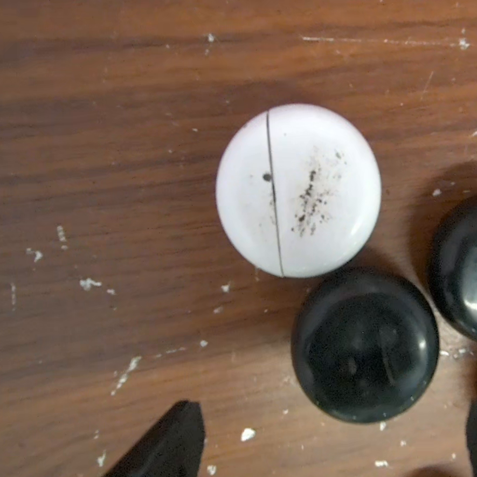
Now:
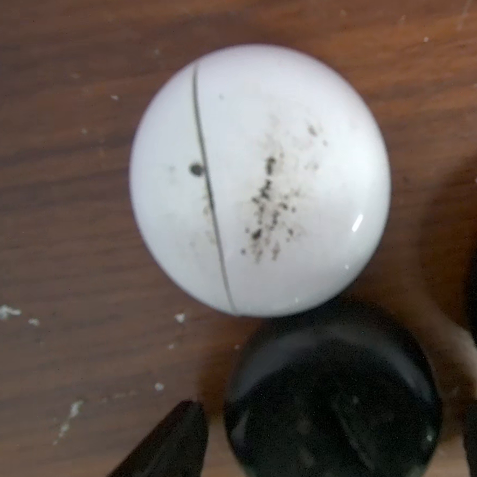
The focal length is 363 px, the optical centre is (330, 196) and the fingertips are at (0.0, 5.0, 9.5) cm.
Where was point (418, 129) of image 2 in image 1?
[396, 159]
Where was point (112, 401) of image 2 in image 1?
[165, 356]
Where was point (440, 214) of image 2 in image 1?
[409, 216]
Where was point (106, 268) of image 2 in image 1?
[174, 250]
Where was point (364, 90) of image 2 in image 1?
[363, 133]
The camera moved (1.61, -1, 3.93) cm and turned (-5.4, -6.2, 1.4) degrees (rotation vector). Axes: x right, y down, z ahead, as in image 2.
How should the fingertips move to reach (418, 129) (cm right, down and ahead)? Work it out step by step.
In image 1: (396, 159)
Lens distortion: small
With the camera's turn undone = (396, 159) rotated by (5.4, 6.2, -1.4) degrees = (437, 120)
Parallax in x = 437 - 418 = 19 px
Pixels from centre = 437 - 330 = 107 px
Depth = (focal length * move right - pixels from centre * move ahead) / parallax = (363 * 1.61 - 107 * 3.93) / 19 = (584.43 - 420.51) / 19 = 163.92 / 19 = 8.6 cm
Right of the camera = (x - centre x) * depth / focal length = (418 - 330) * 8.6 / 363 = 2.1 cm
Down from the camera = (y - centre y) * depth / focal length = (129 - 196) * 8.6 / 363 = -1.6 cm
Offset = (right, down, depth) - fingertips = (2.1, -1.6, 8.6) - (0.0, 5.0, 9.5) = (2.1, -6.6, -0.9) cm
Between the fingers? no
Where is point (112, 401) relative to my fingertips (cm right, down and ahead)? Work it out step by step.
In image 1: (165, 356)
Lens distortion: small
With the camera's turn undone = (165, 356) rotated by (5.4, 6.2, -1.4) degrees = (218, 314)
Parallax in x = 218 - 112 = 106 px
Pixels from centre = 218 - 330 = -112 px
Depth = (focal length * move right - pixels from centre * move ahead) / parallax = (363 * 1.61 - (-112) * 3.93) / 106 = (584.43 - (-440.16)) / 106 = 1024.59 / 106 = 9.7 cm
Right of the camera ~ -5.8 cm
Down from the camera ~ 5.1 cm
Offset = (right, down, depth) - fingertips = (-5.8, 5.1, 9.7) - (0.0, 5.0, 9.5) = (-5.8, 0.1, 0.2) cm
Between the fingers? no
